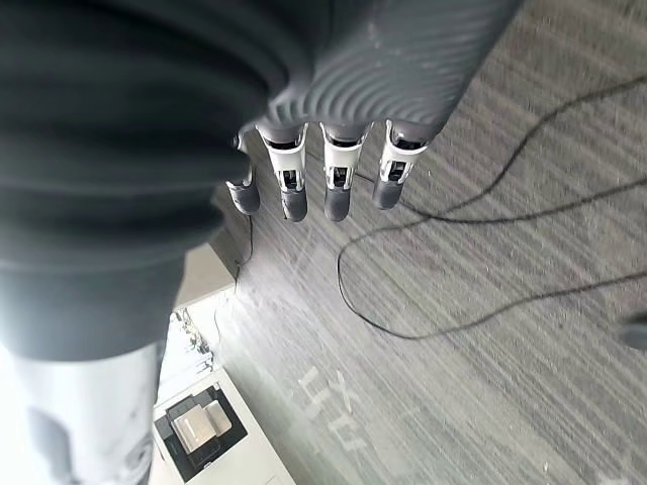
Prompt: What is the distance between the camera and the spot at x=341, y=287, in centimetres? Answer in a sentence.
Response: The range from the camera to the spot at x=341, y=287 is 116.7cm.

Prompt: What depth would a depth sensor at the camera report for the spot at x=289, y=206, in centimetres? Answer in a sentence.
Response: The distance between the camera and the spot at x=289, y=206 comes out to 19.6cm.

Prompt: The spot at x=341, y=287 from the spot at x=583, y=233, distance, in centimetres? Answer in a sentence.
Response: Taking depth into account, the spot at x=341, y=287 and the spot at x=583, y=233 are 71.8cm apart.

Prompt: Is it the case that the spot at x=292, y=342 is closer to the camera than the spot at x=259, y=374?
Response: yes

Prompt: Estimate the camera's range to the spot at x=583, y=233. Give it in centimetres. Answer in a sentence.
Response: The camera sees the spot at x=583, y=233 at a depth of 57.9cm.

Prompt: Camera distance of the spot at x=494, y=121, in centimetres? Answer in a sentence.
Response: The spot at x=494, y=121 has a depth from the camera of 61.9cm.

Prompt: The spot at x=292, y=342 to the spot at x=289, y=206, how far, in centimetres? Answer in a sentence.
Response: Between the spot at x=292, y=342 and the spot at x=289, y=206, the distance is 151.6cm.

Prompt: Let me know the depth of the spot at x=331, y=326. Give it in centimetres. Answer in a sentence.
Response: The spot at x=331, y=326 is at a depth of 131.0cm.

